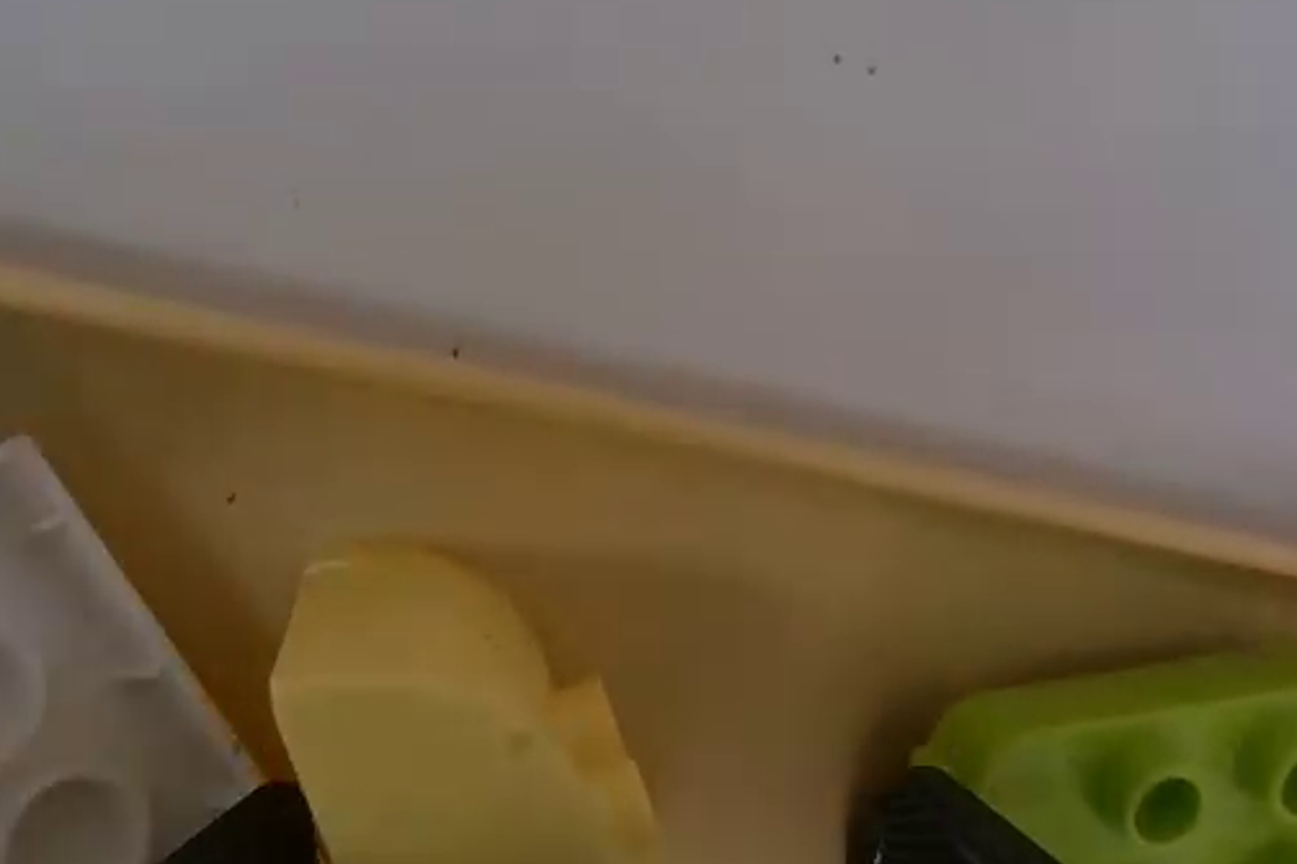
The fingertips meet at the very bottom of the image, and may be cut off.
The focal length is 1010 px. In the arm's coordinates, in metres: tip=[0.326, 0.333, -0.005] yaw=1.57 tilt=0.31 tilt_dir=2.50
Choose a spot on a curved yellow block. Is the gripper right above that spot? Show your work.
Curved yellow block: pixel (478, 847)
Spot straight below the gripper: (604, 831)
Gap right in the picture ≈ -0.013 m
Gap up in the picture ≈ 0.006 m
Picture right, in the arm's axes = (cos(yaw), sin(yaw)) = (cos(1.57), sin(1.57)) = (0.001, 1.000)
Picture up, in the arm's axes = (-sin(yaw), cos(yaw)) = (-1.000, 0.001)
Move = gap right × picture right + gap up × picture up = -0.013 × (0.001, 1.000) + 0.006 × (-1.000, 0.001) = (-0.006, -0.013) m
Target = tip + move = (0.326, 0.333) + (-0.006, -0.013) = (0.320, 0.320) m
Distance to move = √((-0.006)² + (-0.013)²) = 0.014 m
Lined up (within 0.02 m)? 0.014 < 0.02, so yes
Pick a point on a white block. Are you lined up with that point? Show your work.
White block: pixel (24, 728)
Spot straight below the gripper: (604, 831)
Gap right in the picture ≈ -0.052 m
Gap up in the picture ≈ 0.013 m
Picture right, in the arm's axes = (cos(yaw), sin(yaw)) = (cos(1.57), sin(1.57)) = (0.001, 1.000)
Picture up, in the arm's axes = (-sin(yaw), cos(yaw)) = (-1.000, 0.001)
Move = gap right × picture right + gap up × picture up = -0.052 × (0.001, 1.000) + 0.013 × (-1.000, 0.001) = (-0.013, -0.052) m
Target = tip + move = (0.326, 0.333) + (-0.013, -0.052) = (0.313, 0.281) m
Distance to move = √((-0.013)² + (-0.052)²) = 0.054 m
Lined up (within 0.02 m)? 0.054 ≥ 0.02, so no
